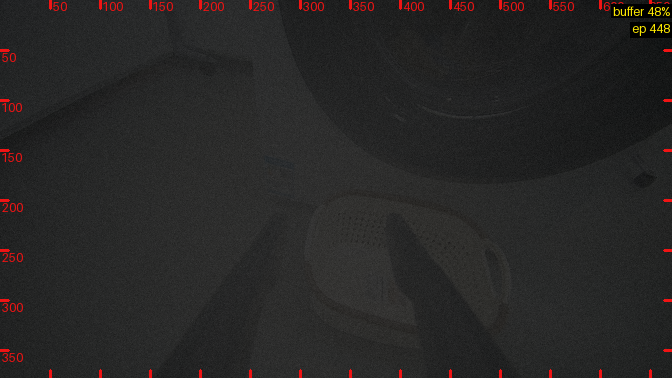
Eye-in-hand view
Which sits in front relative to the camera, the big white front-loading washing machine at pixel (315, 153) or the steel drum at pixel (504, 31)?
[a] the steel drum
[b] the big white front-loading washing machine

[a]

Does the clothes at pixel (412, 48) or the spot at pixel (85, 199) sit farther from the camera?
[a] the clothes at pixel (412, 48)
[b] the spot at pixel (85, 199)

[b]

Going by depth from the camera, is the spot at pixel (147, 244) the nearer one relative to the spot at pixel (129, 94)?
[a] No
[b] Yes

[b]

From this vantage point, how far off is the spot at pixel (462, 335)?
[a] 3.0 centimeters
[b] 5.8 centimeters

[b]

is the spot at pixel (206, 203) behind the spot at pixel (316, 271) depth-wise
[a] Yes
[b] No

[a]

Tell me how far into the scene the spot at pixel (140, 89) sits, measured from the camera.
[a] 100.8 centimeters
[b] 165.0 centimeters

[a]

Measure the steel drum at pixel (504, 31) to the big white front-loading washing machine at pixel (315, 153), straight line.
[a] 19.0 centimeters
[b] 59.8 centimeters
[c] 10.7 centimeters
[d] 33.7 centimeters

[d]

